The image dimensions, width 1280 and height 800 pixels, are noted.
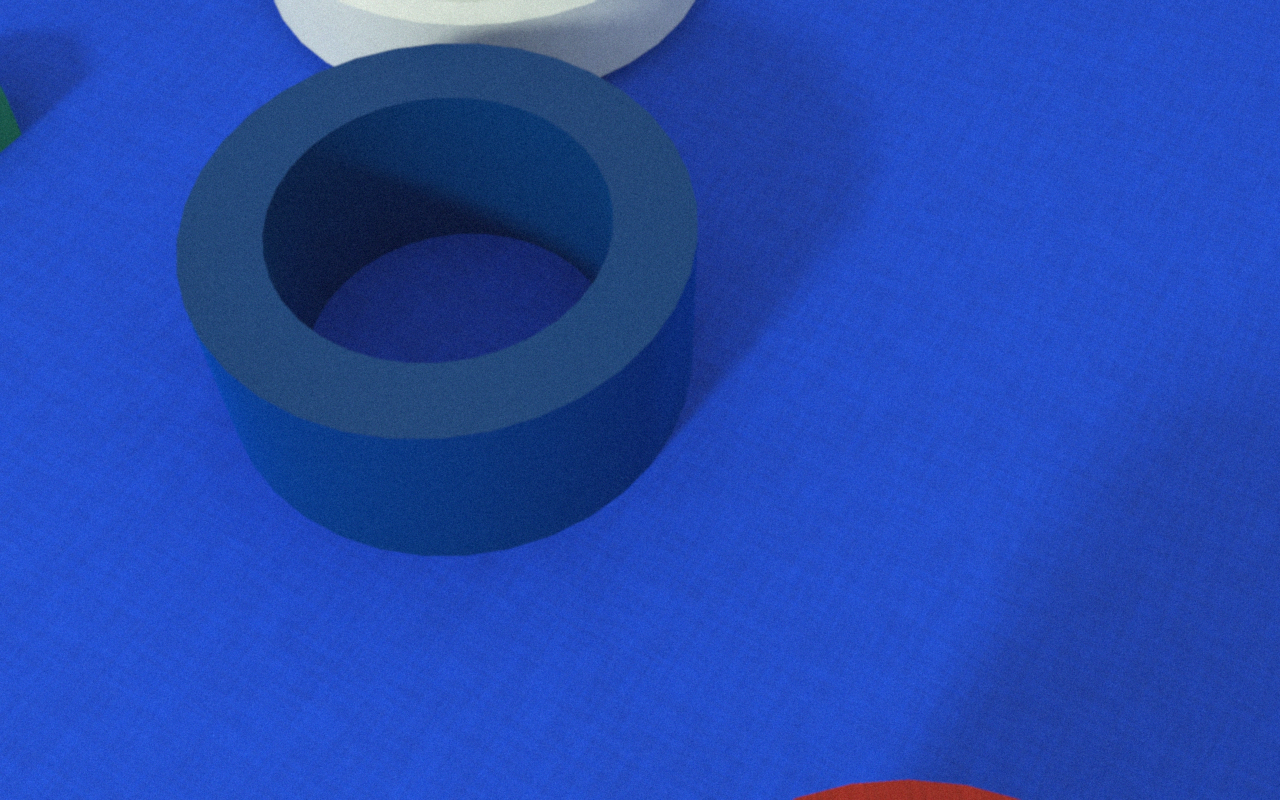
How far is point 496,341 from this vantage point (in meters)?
0.36

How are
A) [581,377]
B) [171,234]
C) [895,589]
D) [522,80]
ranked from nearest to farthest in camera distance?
[581,377] < [895,589] < [522,80] < [171,234]

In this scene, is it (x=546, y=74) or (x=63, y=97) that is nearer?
(x=546, y=74)

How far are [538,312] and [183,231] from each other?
0.09m

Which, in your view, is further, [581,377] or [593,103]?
[593,103]

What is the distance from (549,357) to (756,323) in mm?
81

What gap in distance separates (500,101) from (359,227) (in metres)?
0.05

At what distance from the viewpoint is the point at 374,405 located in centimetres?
29.3

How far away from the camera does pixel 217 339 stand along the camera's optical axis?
0.30 metres

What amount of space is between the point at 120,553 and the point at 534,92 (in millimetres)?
140

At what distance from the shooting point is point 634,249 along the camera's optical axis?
316 millimetres

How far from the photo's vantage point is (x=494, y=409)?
0.29 meters

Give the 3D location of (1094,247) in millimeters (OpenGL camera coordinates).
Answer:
(116, 39, -378)

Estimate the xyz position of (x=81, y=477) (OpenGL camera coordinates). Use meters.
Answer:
(-0.129, -0.018, -0.340)

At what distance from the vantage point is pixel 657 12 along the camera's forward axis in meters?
0.41

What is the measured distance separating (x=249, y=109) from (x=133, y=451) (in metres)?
0.11

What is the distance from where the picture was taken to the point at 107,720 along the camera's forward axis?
12.08 inches

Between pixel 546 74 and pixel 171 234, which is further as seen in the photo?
pixel 171 234

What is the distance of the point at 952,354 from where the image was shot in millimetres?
359

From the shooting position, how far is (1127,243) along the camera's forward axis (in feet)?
1.24

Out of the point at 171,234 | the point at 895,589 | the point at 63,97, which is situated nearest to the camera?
the point at 895,589

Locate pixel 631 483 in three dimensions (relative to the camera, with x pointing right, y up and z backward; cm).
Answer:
(-0.2, -1.9, -33.8)

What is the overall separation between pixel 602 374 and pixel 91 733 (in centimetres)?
13.0
